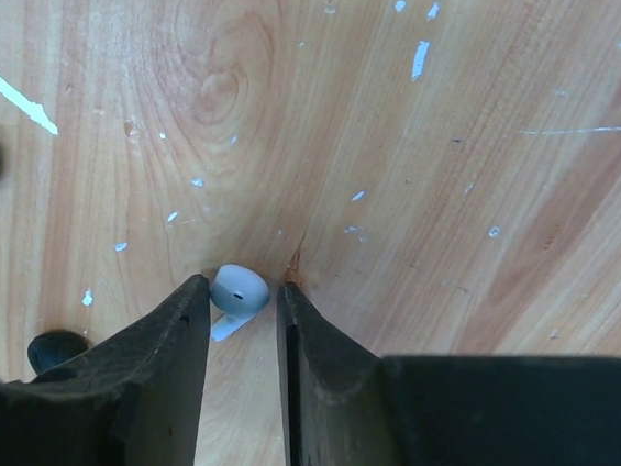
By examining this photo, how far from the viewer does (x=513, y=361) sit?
0.118 feet

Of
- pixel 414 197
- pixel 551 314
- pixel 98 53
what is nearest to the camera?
pixel 98 53

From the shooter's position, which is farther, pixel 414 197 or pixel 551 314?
pixel 551 314

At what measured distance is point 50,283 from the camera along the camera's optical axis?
0.491 feet

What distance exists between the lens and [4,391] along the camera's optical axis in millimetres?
37

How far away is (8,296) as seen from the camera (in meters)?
0.153

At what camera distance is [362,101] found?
0.121 m

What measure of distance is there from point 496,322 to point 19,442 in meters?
0.145

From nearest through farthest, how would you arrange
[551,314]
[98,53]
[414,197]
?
[98,53]
[414,197]
[551,314]

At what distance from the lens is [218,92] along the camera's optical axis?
4.68 inches

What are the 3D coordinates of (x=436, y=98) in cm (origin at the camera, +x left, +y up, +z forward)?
(-3.1, 3.3, 12.0)

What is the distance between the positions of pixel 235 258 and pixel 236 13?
0.228ft

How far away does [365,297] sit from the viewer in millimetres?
151

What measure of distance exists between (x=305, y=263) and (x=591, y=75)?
8.7 cm

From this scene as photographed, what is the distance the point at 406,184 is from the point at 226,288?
0.062 meters

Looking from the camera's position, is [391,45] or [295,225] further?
[295,225]

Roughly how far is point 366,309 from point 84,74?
0.107m

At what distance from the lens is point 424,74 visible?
4.62 inches

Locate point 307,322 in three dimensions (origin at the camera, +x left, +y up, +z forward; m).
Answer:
(0.001, -0.020, 0.105)

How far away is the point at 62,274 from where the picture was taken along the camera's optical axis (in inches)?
5.82

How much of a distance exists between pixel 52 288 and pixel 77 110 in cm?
6.5

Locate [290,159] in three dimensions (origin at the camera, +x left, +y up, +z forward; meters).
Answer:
(0.006, 0.020, 0.128)

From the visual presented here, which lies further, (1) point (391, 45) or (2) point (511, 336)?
(2) point (511, 336)
